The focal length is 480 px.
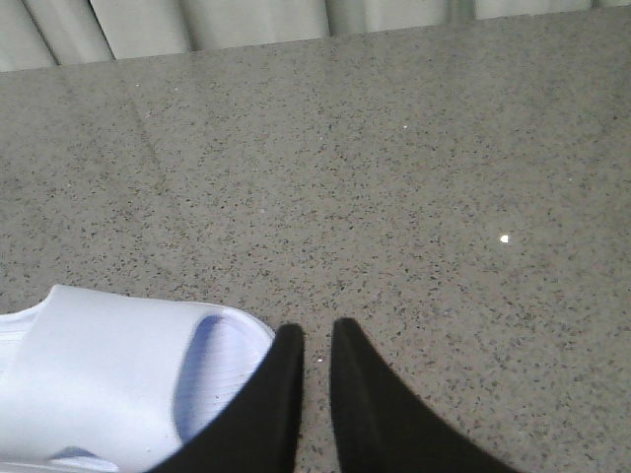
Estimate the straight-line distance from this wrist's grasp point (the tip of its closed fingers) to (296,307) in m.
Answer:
0.178

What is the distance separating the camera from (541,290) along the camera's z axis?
0.922ft

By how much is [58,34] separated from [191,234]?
1.292 feet

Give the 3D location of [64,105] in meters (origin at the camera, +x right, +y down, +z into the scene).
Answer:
(-0.272, -0.128, 0.519)

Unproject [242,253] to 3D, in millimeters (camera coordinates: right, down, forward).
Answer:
(-53, 19, 332)

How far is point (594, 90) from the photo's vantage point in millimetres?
419

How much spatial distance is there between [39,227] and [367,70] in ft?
1.090

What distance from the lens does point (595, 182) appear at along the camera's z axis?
33.9 cm

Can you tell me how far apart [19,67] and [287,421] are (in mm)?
673

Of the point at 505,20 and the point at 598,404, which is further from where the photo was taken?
the point at 505,20

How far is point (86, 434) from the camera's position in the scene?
210mm

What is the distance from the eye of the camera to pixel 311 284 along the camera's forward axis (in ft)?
1.001

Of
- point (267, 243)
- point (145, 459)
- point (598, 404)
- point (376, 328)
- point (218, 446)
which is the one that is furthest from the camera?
point (267, 243)

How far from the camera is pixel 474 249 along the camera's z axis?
1.013 feet

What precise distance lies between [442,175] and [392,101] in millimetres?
117

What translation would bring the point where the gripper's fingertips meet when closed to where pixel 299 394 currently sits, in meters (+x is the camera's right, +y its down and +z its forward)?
(-0.008, 0.033, 0.069)

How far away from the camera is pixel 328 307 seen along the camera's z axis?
0.290 meters

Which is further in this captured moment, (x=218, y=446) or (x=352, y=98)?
(x=352, y=98)

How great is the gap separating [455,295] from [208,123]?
0.947ft

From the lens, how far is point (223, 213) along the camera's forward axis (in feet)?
1.196

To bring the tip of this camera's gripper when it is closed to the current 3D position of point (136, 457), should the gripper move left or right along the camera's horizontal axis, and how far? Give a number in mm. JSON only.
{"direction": "left", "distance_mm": 79}

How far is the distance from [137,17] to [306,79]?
0.724 feet

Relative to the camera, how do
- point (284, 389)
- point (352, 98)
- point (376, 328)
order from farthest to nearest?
point (352, 98) → point (376, 328) → point (284, 389)

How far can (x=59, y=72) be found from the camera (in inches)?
22.99

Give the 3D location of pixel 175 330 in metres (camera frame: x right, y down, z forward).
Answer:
(-0.072, 0.052, 0.241)

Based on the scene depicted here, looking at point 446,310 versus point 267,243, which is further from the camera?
point 267,243

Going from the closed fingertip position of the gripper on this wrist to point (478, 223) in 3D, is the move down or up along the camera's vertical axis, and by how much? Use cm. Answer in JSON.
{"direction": "up", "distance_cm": 3.4}
